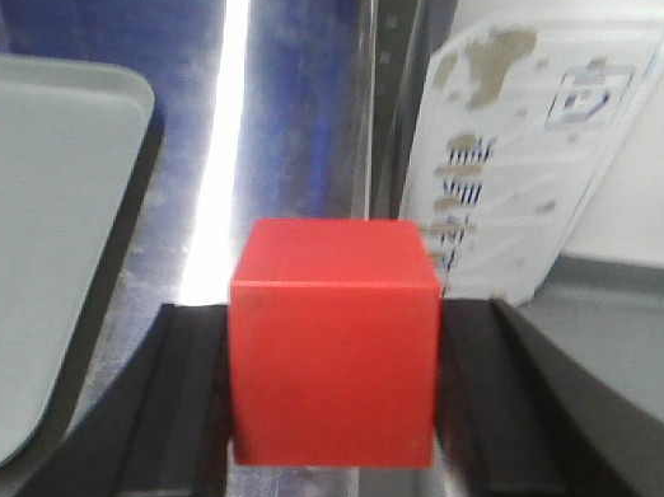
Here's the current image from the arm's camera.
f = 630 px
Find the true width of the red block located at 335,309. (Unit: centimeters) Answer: 3.3 centimetres
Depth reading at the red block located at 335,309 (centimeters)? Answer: 9.8 centimetres
